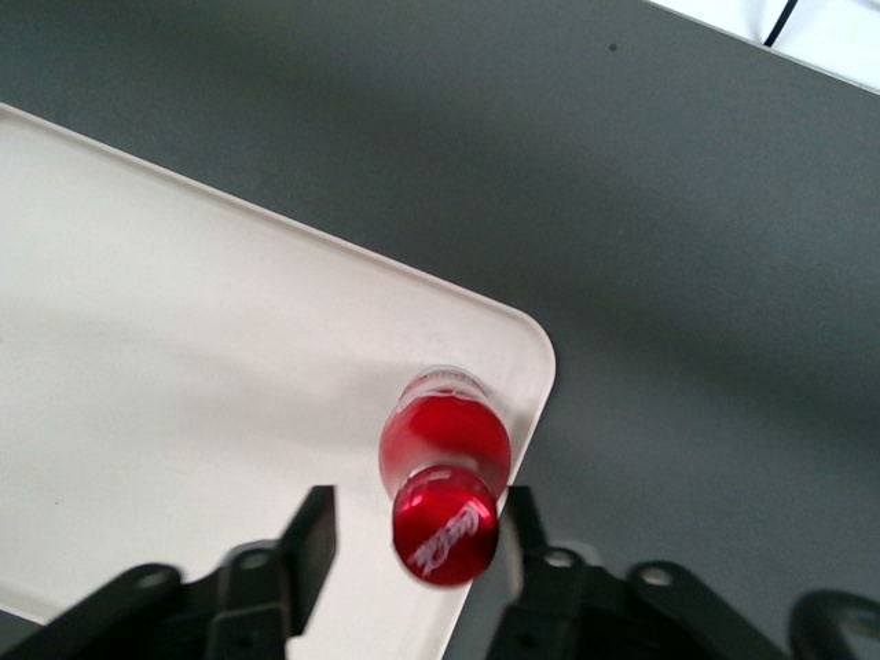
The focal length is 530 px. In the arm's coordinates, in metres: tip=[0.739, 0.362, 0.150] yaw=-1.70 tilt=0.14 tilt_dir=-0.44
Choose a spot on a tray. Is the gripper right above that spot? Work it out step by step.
Tray: at (209, 356)
Going straight down, the gripper lands at: (413, 512)
Gap right in the picture ≈ -0.122 m
Gap up in the picture ≈ 0.041 m
Picture right, in the arm's axes = (cos(yaw), sin(yaw)) = (cos(-1.70), sin(-1.70)) = (-0.129, -0.992)
Picture up, in the arm's axes = (-sin(yaw), cos(yaw)) = (0.992, -0.129)
Move = gap right × picture right + gap up × picture up = -0.122 × (-0.129, -0.992) + 0.041 × (0.992, -0.129) = (0.056, 0.116) m
Target = tip + move = (0.739, 0.362) + (0.056, 0.116) = (0.795, 0.478) m
Distance to move = √(0.056² + 0.116²) = 0.129 m
Lined up (within 0.02 m)? 0.129 ≥ 0.02, so no
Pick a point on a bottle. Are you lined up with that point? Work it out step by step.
Bottle: at (444, 446)
Going straight down, the gripper lands at: (413, 512)
Gap right in the picture ≈ 0.010 m
Gap up in the picture ≈ 0.017 m
Picture right, in the arm's axes = (cos(yaw), sin(yaw)) = (cos(-1.70), sin(-1.70)) = (-0.129, -0.992)
Picture up, in the arm's axes = (-sin(yaw), cos(yaw)) = (0.992, -0.129)
Move = gap right × picture right + gap up × picture up = 0.010 × (-0.129, -0.992) + 0.017 × (0.992, -0.129) = (0.016, -0.012) m
Target = tip + move = (0.739, 0.362) + (0.016, -0.012) = (0.755, 0.350) m
Distance to move = √(0.016² + (-0.012)²) = 0.02000 m
Lined up (within 0.02 m)? 0.02000 ≥ 0.02, so no
